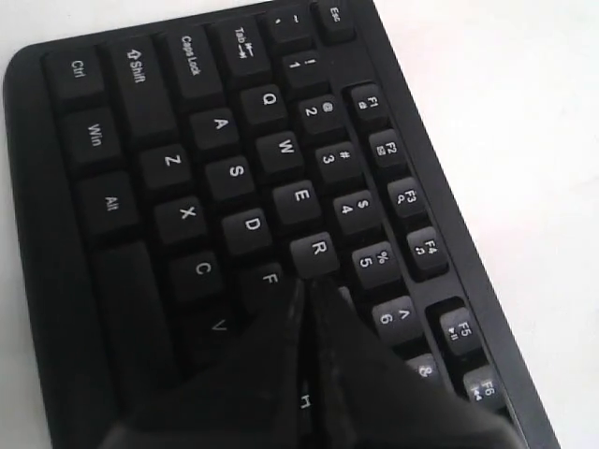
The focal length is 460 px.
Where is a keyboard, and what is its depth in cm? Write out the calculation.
Position in the image: (202, 158)
Opposite edges: (25, 278), (461, 218)
Span in pixels = sqrt((461 - 25)^2 + (278 - 218)^2) = 440 px
True span: about 14.3 cm
Distance = focal length * true span / span in pixels = 460 * 14.3 / 440 = 14.9 cm
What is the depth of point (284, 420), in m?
0.054
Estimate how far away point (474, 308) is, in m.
0.154
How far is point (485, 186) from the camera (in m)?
0.194
